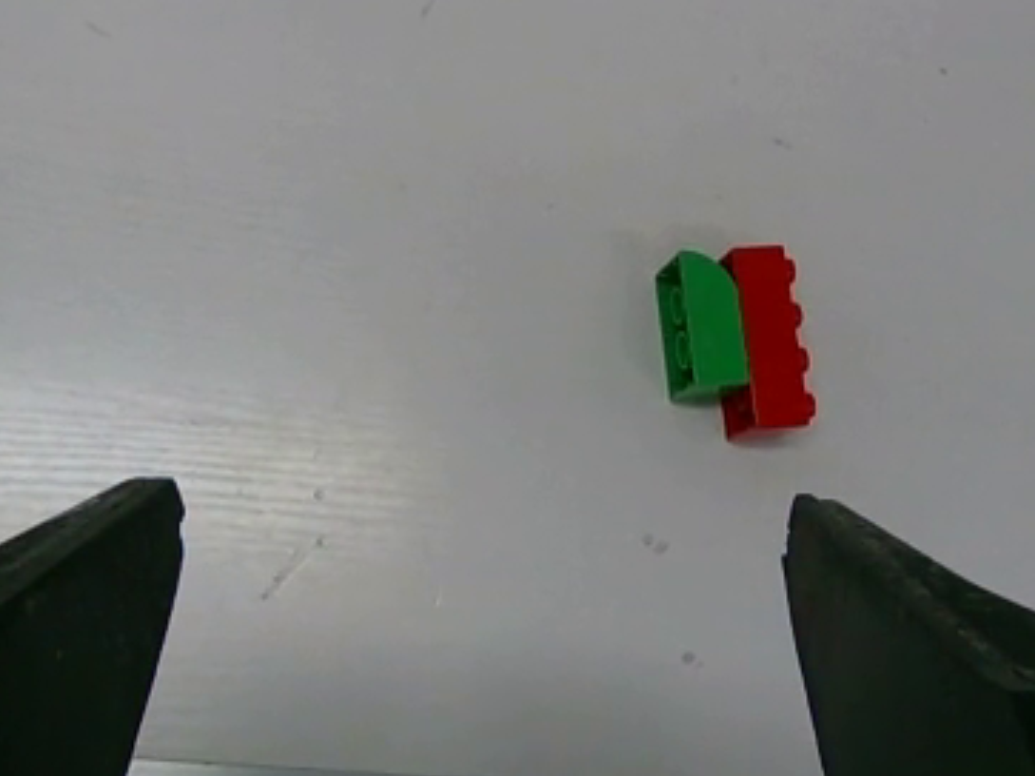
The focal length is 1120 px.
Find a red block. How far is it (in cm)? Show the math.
Location: (779, 400)
Endpoints: (748, 246), (771, 430)
Span in the image = sqrt((771 - 748)^2 + (430 - 246)^2) = 185 px
Actual span: about 6.3 cm
Depth = focal length * actual span / span in the image = 1120 * 6.3 / 185 = 38.1 cm
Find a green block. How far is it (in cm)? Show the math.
Location: (702, 323)
Endpoints: (693, 253), (710, 401)
Span in the image = sqrt((710 - 693)^2 + (401 - 253)^2) = 149 px
Actual span: about 5.0 cm
Depth = focal length * actual span / span in the image = 1120 * 5.0 / 149 = 37.6 cm
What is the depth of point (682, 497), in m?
0.40
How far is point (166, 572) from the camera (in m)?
0.15
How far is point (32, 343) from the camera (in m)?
0.37
